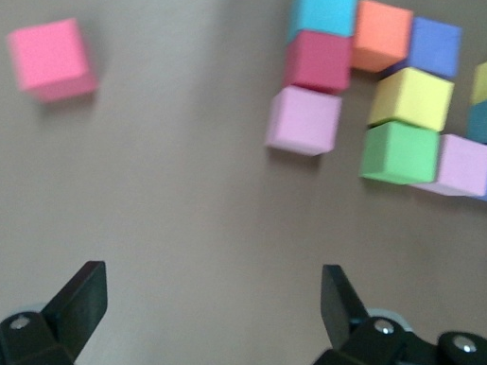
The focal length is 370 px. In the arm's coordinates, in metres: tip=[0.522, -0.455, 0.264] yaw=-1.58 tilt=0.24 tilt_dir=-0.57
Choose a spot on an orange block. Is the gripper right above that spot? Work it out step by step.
Orange block: at (383, 26)
Spot straight below the gripper: (200, 225)
Error right in the picture ≈ 0.211 m
Error up in the picture ≈ 0.226 m
Picture right, in the arm's axes = (cos(yaw), sin(yaw)) = (cos(-1.58), sin(-1.58)) = (-0.009, -1.000)
Picture up, in the arm's axes = (-sin(yaw), cos(yaw)) = (1.000, -0.009)
Move = error right * picture right + error up * picture up = 0.211 * (-0.009, -1.000) + 0.226 * (1.000, -0.009) = (0.224, -0.213) m
Goal = tip + move = (0.522, -0.455) + (0.224, -0.213) = (0.746, -0.668) m
Distance to move = sqrt(0.224^2 + (-0.213)^2) = 0.309 m
Lined up (within 0.02 m)? 0.309 >= 0.02, so no
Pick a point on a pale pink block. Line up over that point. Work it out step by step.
Pale pink block: at (53, 70)
Spot straight below the gripper: (200, 225)
Error right in the picture ≈ -0.150 m
Error up in the picture ≈ 0.164 m
Picture right, in the arm's axes = (cos(yaw), sin(yaw)) = (cos(-1.58), sin(-1.58)) = (-0.009, -1.000)
Picture up, in the arm's axes = (-sin(yaw), cos(yaw)) = (1.000, -0.009)
Move = error right * picture right + error up * picture up = -0.150 * (-0.009, -1.000) + 0.164 * (1.000, -0.009) = (0.165, 0.149) m
Goal = tip + move = (0.522, -0.455) + (0.165, 0.149) = (0.687, -0.306) m
Distance to move = sqrt(0.165^2 + 0.149^2) = 0.222 m
Lined up already (within 0.02 m)? 0.222 >= 0.02, so no
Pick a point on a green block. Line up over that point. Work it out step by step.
Green block: at (400, 150)
Spot straight below the gripper: (200, 225)
Error right in the picture ≈ 0.223 m
Error up in the picture ≈ 0.081 m
Picture right, in the arm's axes = (cos(yaw), sin(yaw)) = (cos(-1.58), sin(-1.58)) = (-0.009, -1.000)
Picture up, in the arm's axes = (-sin(yaw), cos(yaw)) = (1.000, -0.009)
Move = error right * picture right + error up * picture up = 0.223 * (-0.009, -1.000) + 0.081 * (1.000, -0.009) = (0.079, -0.224) m
Goal = tip + move = (0.522, -0.455) + (0.079, -0.224) = (0.601, -0.679) m
Distance to move = sqrt(0.079^2 + (-0.224)^2) = 0.238 m
Lined up already (within 0.02 m)? 0.238 >= 0.02, so no
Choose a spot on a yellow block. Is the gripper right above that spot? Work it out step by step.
Yellow block: at (415, 97)
Spot straight below the gripper: (200, 225)
Error right in the picture ≈ 0.244 m
Error up in the picture ≈ 0.142 m
Picture right, in the arm's axes = (cos(yaw), sin(yaw)) = (cos(-1.58), sin(-1.58)) = (-0.009, -1.000)
Picture up, in the arm's axes = (-sin(yaw), cos(yaw)) = (1.000, -0.009)
Move = error right * picture right + error up * picture up = 0.244 * (-0.009, -1.000) + 0.142 * (1.000, -0.009) = (0.140, -0.245) m
Goal = tip + move = (0.522, -0.455) + (0.140, -0.245) = (0.662, -0.700) m
Distance to move = sqrt(0.140^2 + (-0.245)^2) = 0.282 m
Lined up (within 0.02 m)? 0.282 >= 0.02, so no
